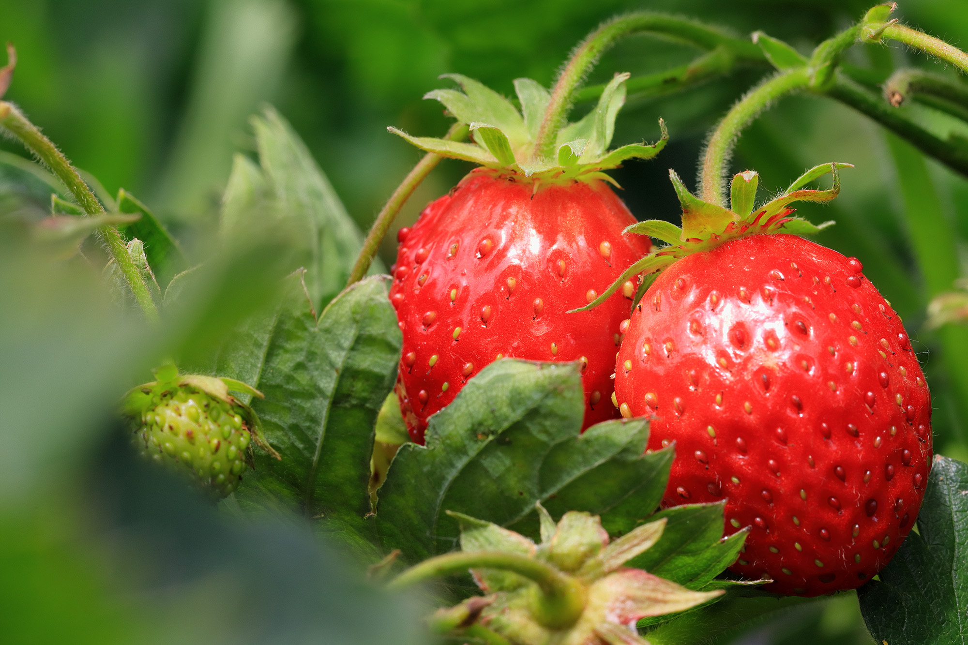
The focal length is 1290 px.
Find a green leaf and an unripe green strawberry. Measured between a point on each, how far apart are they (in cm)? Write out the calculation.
Green leaf: pixel (516, 462), depth ≈ 12.0 cm
Unripe green strawberry: pixel (196, 428), depth ≈ 11.9 cm
Gap in the image plane ≈ 3.0 cm
Depth gap = 12.0 - 11.9 = 0.1 cm
Straight-line distance = √(gap in the image plane² + depth gap²) = √(3.0² + 0.1²) = 3.0 cm
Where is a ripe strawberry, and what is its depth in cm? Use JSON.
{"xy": [784, 402], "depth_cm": 12.7}
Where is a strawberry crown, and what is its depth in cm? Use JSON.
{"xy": [724, 220], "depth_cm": 13.5}
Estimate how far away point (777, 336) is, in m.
0.129
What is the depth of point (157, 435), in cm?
11.8
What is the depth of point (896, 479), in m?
0.131
